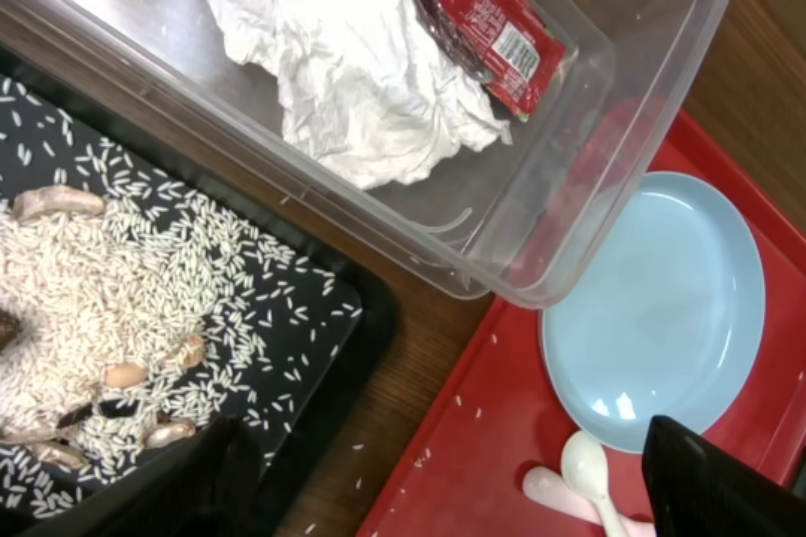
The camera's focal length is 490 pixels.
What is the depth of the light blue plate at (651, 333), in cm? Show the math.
Physical span ~ 18.3 cm
Opposite edges: (585, 428), (741, 218)
Span in pixels = sqrt((741 - 585)**2 + (428 - 218)**2) = 262 px
Depth = focal length * physical span / span in pixels = 490 * 18.3 / 262 = 34.2 cm
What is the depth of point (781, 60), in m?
0.371
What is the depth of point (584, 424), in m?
0.303
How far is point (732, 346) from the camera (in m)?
0.350
